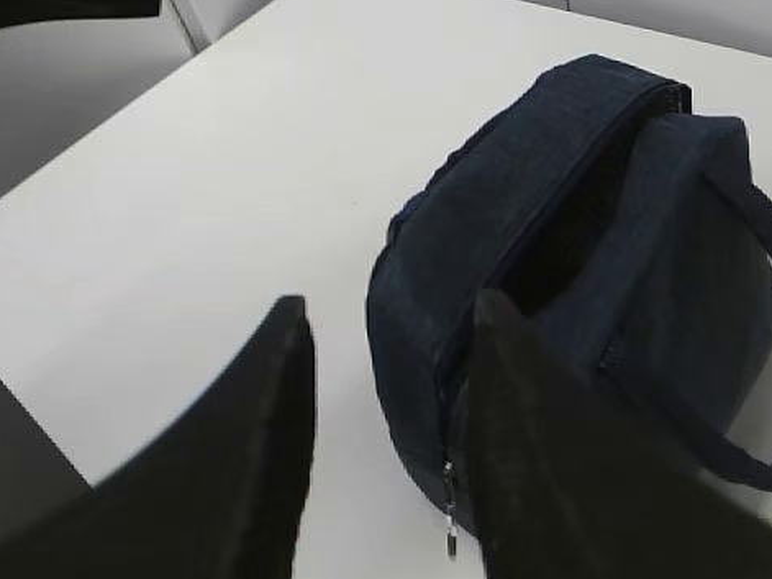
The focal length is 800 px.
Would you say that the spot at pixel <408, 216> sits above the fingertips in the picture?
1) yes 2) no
1) yes
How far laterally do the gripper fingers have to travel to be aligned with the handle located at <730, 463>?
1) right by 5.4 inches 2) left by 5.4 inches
1) right by 5.4 inches
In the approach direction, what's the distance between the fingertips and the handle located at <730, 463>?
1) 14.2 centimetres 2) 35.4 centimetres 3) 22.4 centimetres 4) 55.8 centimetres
1) 14.2 centimetres
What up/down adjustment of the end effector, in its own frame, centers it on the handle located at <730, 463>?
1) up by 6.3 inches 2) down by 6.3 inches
2) down by 6.3 inches
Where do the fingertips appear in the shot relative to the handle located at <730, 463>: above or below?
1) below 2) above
2) above
